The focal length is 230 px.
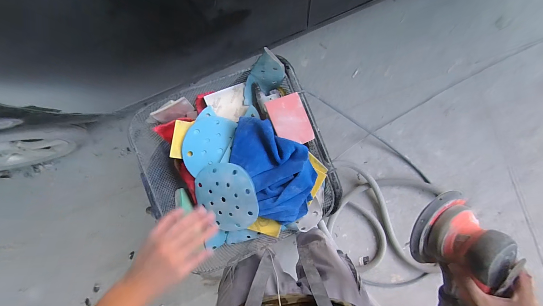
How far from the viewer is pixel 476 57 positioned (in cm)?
116.9

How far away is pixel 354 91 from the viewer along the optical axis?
1238 millimetres

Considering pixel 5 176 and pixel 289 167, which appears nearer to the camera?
pixel 289 167

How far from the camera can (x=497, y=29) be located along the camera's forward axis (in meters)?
1.18

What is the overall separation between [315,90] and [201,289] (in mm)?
1339

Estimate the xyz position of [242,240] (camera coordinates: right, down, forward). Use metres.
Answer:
(-0.062, 0.186, 0.497)

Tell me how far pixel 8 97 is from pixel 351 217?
1.46 meters

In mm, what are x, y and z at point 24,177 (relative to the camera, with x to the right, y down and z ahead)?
(-1531, 151, 1436)

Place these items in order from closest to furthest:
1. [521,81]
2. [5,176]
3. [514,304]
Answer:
[514,304]
[521,81]
[5,176]

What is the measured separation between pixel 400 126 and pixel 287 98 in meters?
1.00

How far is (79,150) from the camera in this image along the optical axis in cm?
135.1

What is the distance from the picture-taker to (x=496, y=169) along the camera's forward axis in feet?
3.90

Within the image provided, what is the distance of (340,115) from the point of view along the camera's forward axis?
1.22 meters

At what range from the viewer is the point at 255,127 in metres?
0.46

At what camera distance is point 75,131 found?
49.31 inches

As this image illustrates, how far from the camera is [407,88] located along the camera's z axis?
4.013 ft

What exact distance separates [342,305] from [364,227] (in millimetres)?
846

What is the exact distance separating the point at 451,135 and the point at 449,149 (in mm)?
71

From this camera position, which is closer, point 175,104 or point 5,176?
point 175,104

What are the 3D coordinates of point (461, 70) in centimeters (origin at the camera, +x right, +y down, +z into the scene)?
(97.6, -42.4, 118.8)

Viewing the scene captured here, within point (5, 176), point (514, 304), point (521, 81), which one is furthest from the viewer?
point (5, 176)

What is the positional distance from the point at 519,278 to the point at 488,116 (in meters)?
1.15
